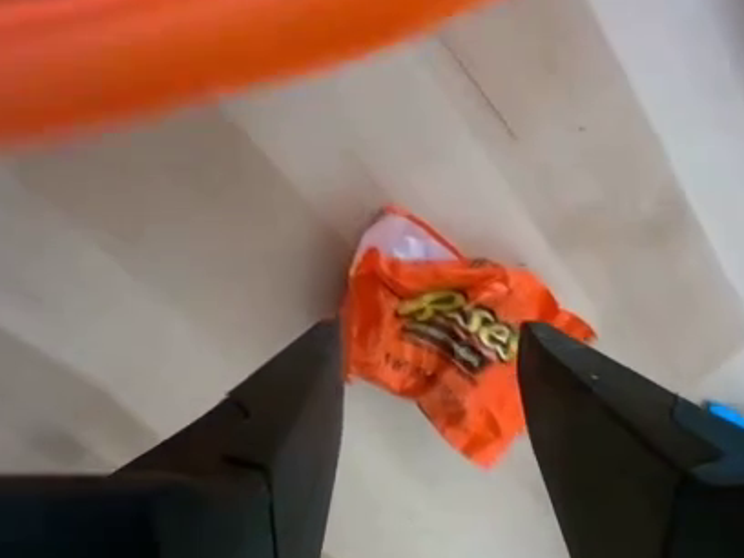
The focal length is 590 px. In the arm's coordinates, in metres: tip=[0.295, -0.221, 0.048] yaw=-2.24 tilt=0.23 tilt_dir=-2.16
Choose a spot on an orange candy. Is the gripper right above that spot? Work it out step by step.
Orange candy: pixel (447, 340)
Spot straight below the gripper: (391, 269)
Offset right in the image ≈ 0.015 m
Offset up in the image ≈ -0.021 m
Image right, in the arm's axes = (cos(yaw), sin(yaw)) = (cos(-2.24), sin(-2.24)) = (-0.620, -0.784)
Image up, in the arm's axes = (-sin(yaw), cos(yaw)) = (0.784, -0.620)
Move = offset right * image right + offset up * image up = 0.015 * (-0.620, -0.784) + (-0.021) * (0.784, -0.620) = (-0.026, 0.001) m
Target = tip + move = (0.295, -0.221) + (-0.026, 0.001) = (0.269, -0.220) m
Length of the move = sqrt((-0.026)^2 + 0.001^2) = 0.026 m
Lined up (within 0.02 m)? 0.026 >= 0.02, so no
